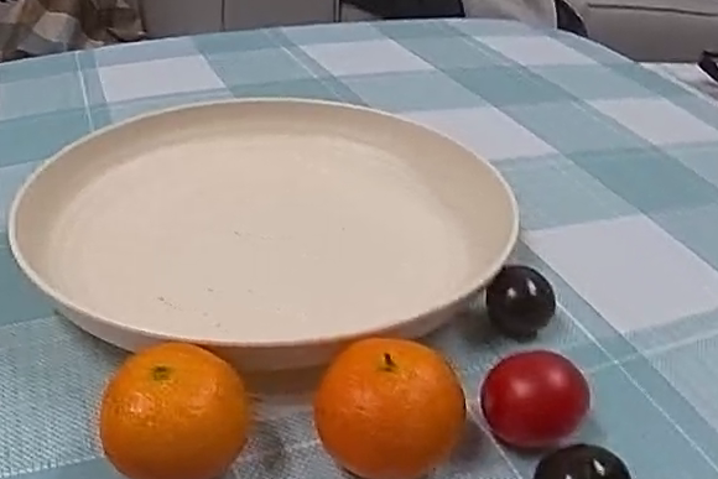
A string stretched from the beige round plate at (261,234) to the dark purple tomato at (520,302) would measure 11cm.
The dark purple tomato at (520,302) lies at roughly 26cm from the camera.
